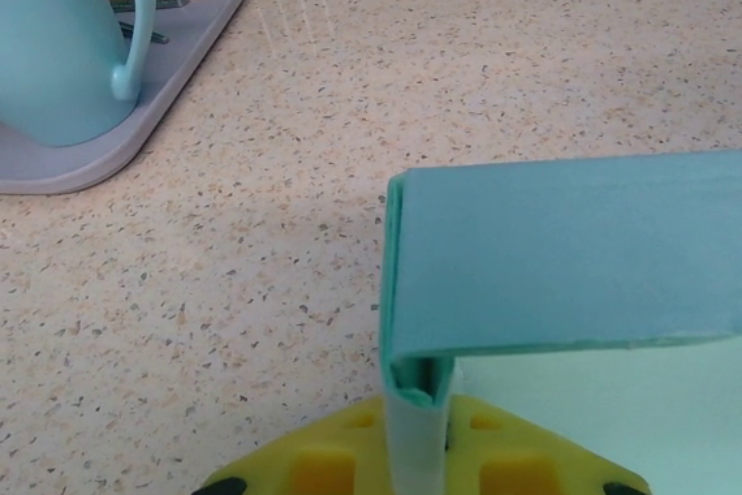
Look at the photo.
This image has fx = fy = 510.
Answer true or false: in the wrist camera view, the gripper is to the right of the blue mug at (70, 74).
true

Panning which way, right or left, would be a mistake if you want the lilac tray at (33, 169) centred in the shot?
right

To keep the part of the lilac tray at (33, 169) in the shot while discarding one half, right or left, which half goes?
right

